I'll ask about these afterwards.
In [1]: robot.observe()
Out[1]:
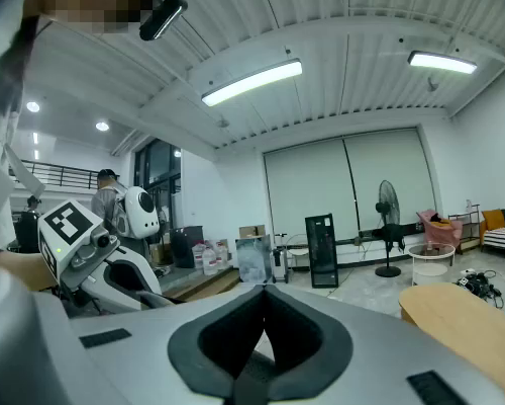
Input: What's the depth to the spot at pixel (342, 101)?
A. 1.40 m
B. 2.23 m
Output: B.
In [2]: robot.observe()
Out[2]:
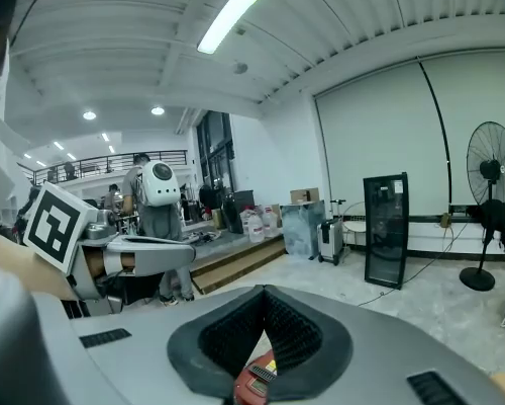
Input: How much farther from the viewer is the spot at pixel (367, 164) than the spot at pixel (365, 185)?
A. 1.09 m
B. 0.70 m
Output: B.
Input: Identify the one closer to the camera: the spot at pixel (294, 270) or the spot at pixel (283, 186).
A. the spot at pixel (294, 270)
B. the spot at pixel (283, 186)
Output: A.
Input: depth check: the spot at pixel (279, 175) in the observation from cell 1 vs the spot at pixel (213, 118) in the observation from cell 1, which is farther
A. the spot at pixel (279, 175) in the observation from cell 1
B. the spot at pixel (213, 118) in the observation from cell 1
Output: A.
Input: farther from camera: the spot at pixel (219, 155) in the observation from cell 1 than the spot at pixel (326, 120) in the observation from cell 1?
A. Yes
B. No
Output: A.
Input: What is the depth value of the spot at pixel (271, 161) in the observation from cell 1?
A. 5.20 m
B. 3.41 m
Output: B.
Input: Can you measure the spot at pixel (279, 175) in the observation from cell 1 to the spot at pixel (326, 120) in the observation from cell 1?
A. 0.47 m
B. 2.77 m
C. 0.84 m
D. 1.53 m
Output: D.
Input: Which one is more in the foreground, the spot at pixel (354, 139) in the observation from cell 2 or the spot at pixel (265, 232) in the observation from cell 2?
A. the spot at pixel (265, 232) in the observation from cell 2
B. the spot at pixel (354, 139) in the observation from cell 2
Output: B.
